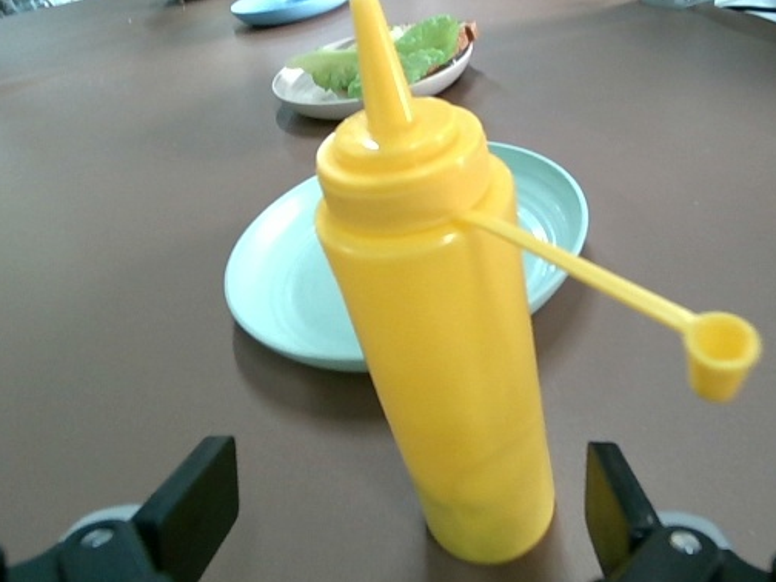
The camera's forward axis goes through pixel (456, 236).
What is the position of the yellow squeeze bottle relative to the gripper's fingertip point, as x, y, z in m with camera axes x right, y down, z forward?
[0.006, -0.049, -0.038]

